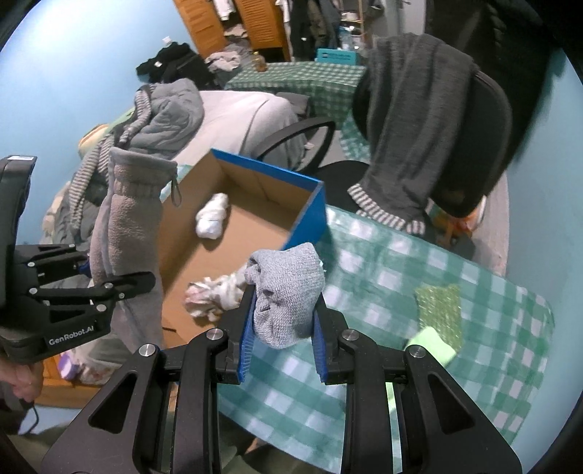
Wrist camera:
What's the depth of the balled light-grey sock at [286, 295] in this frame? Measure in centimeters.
About 9.0 centimeters.
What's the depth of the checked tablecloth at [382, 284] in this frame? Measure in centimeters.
About 30.4 centimeters.
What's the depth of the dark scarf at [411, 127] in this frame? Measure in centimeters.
About 44.0 centimeters.
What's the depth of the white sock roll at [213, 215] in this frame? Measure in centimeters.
About 38.8 centimeters.
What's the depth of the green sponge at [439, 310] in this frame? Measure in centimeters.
About 25.0 centimeters.
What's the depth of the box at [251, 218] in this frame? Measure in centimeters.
About 41.0 centimeters.
